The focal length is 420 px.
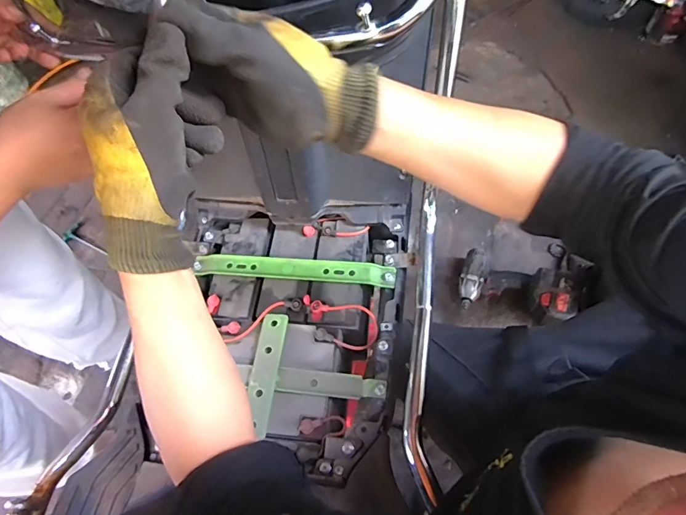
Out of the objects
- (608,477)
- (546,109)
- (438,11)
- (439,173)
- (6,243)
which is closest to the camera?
(608,477)

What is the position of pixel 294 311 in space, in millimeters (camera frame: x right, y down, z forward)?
(-72, 79, 615)

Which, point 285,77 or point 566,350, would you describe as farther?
point 566,350

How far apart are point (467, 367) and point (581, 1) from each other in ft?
5.377

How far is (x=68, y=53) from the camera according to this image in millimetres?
394

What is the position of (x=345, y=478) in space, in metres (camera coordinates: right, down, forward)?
(0.002, 0.253, 0.479)

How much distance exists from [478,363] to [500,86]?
3.730 ft

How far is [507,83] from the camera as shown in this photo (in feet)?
4.720

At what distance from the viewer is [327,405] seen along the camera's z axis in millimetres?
550

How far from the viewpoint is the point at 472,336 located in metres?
0.715

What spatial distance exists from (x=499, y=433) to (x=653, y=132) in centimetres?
114.2

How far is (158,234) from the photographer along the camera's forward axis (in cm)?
30.6

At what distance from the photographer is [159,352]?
32.6 cm

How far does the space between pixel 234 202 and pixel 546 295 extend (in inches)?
27.41

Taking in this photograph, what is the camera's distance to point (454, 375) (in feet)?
2.186

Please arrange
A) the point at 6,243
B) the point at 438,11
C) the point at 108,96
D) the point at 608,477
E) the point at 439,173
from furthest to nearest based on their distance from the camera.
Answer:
1. the point at 6,243
2. the point at 438,11
3. the point at 439,173
4. the point at 108,96
5. the point at 608,477

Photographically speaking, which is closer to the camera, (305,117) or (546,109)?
(305,117)

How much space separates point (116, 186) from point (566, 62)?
63.17 inches

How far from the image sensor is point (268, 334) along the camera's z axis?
1.956 feet

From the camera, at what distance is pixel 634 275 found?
300 mm

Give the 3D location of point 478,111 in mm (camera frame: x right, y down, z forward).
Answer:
(107, -116, 332)

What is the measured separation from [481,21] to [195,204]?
4.942 ft

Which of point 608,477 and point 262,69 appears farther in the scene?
point 262,69
